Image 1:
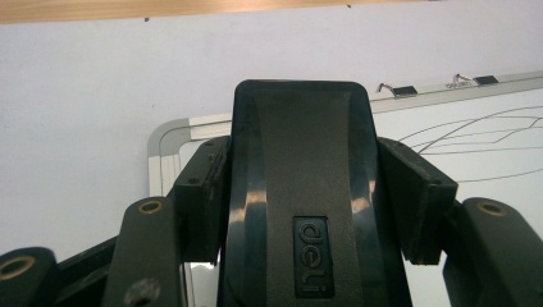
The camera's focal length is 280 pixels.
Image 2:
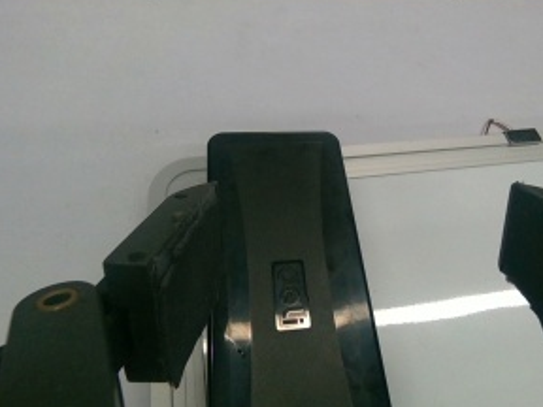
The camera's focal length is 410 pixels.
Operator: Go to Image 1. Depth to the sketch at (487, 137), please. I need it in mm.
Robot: 193 mm
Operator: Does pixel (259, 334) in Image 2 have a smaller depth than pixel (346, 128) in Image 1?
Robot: nope
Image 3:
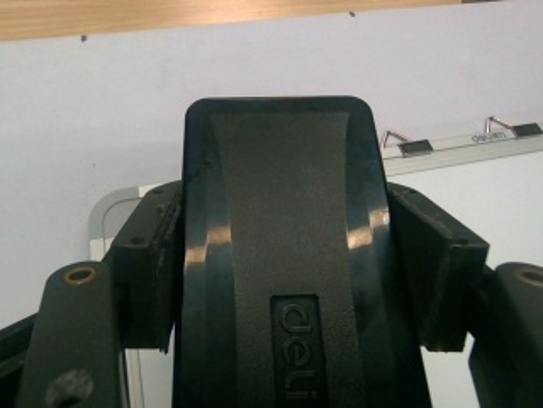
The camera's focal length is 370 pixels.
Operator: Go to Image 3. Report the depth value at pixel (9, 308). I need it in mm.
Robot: 157 mm
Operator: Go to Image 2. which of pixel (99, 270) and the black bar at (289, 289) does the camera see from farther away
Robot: pixel (99, 270)
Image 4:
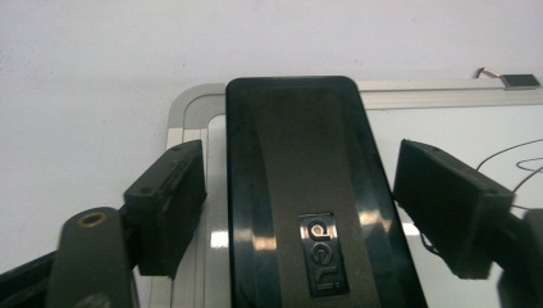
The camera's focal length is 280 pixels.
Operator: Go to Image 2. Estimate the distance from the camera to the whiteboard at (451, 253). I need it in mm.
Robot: 166 mm
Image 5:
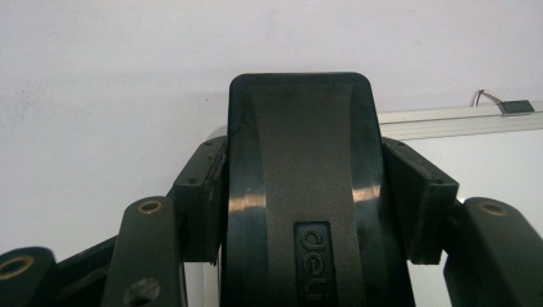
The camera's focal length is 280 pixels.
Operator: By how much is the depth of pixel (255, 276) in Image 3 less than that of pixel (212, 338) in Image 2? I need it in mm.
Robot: 50 mm
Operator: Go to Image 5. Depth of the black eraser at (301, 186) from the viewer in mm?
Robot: 73 mm
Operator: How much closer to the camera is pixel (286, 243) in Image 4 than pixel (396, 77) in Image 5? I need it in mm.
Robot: 116 mm
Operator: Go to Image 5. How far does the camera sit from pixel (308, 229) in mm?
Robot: 68 mm
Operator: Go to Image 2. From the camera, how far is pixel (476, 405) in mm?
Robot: 139 mm
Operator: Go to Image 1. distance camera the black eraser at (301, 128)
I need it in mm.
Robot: 81 mm
